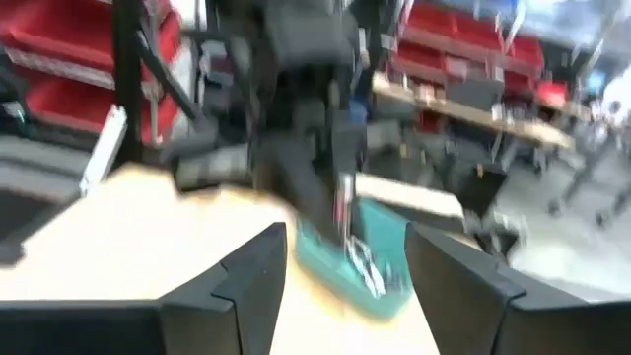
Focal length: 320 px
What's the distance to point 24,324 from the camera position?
35 millimeters
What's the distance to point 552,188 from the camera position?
3601 millimeters
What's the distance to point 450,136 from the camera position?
3174 millimeters
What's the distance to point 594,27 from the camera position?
3585 millimeters
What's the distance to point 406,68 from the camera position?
3152 millimeters
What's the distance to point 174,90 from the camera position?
557 millimeters
